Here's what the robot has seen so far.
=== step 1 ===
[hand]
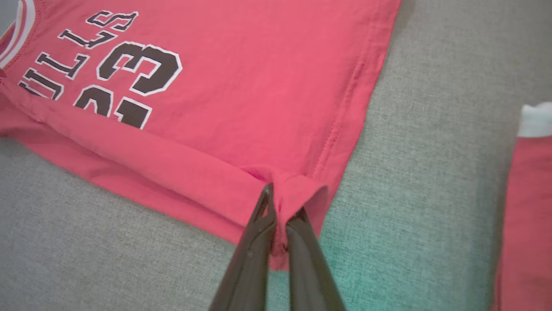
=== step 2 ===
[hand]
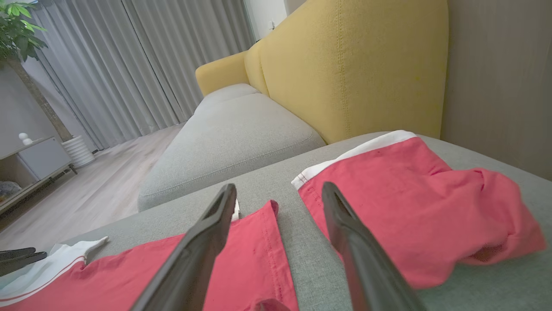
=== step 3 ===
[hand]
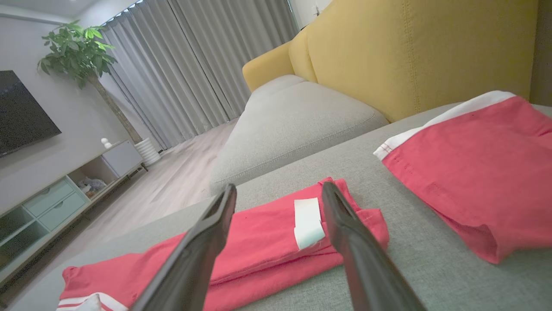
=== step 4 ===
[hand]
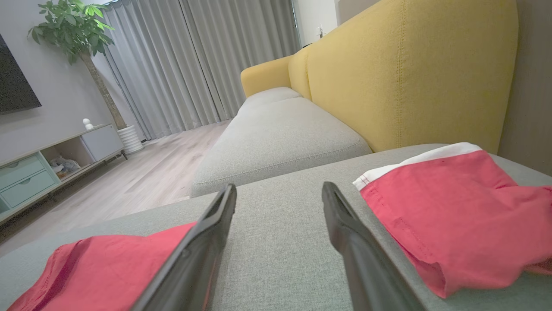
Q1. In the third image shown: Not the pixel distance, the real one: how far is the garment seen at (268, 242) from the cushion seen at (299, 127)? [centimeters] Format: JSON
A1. {"answer_cm": 47.4}

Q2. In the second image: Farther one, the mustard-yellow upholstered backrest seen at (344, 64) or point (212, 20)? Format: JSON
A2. {"answer": "point (212, 20)"}

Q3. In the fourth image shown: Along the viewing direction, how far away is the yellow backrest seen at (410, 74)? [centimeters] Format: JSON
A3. {"answer_cm": 46.1}

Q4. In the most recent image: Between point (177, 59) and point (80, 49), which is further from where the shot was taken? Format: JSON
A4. {"answer": "point (177, 59)"}

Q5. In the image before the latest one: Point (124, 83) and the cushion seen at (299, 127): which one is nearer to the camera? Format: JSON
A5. {"answer": "cushion seen at (299, 127)"}

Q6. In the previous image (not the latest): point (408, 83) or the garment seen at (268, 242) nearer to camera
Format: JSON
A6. {"answer": "garment seen at (268, 242)"}

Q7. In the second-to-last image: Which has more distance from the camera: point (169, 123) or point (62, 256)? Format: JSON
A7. {"answer": "point (169, 123)"}

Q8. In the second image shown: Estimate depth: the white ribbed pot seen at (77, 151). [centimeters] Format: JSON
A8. {"answer_cm": 256.5}

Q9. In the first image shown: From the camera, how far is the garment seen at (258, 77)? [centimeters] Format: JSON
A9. {"answer_cm": 15.0}

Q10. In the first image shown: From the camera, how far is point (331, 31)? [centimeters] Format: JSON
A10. {"answer_cm": 15.6}

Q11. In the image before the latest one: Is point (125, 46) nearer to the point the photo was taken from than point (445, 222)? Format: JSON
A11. {"answer": false}

